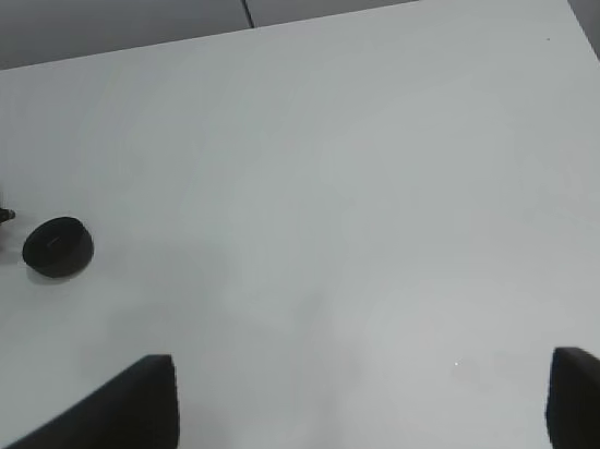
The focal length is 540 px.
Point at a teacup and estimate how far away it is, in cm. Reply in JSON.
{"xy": [58, 247], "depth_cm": 45.6}
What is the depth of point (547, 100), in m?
0.540
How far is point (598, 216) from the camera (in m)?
0.449
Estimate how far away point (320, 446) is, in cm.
35.4
